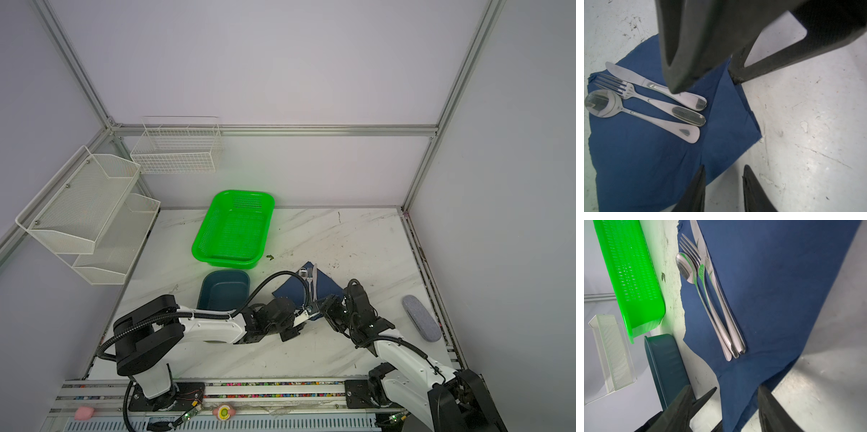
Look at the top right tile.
How far is the utensils @ (x=656, y=104) to the napkin @ (x=641, y=165)?
[A] 0.14 m
[B] 0.31 m
[C] 0.07 m
Answer: C
Can you tell how far the utensils @ (x=656, y=104) is from the camera?
[A] 0.27 m
[B] 0.14 m
Answer: B
How far does the camera sit from the napkin @ (x=641, y=165)?
[A] 0.08 m
[B] 0.13 m
[C] 0.22 m
[D] 0.05 m
Answer: B
Depth-wise, which is further back, pixel (x=809, y=34) or pixel (x=806, y=117)?
[A] pixel (x=809, y=34)
[B] pixel (x=806, y=117)
Answer: B
Which has the larger depth value, pixel (x=656, y=154) or pixel (x=594, y=33)?
[A] pixel (x=594, y=33)
[B] pixel (x=656, y=154)
Answer: A
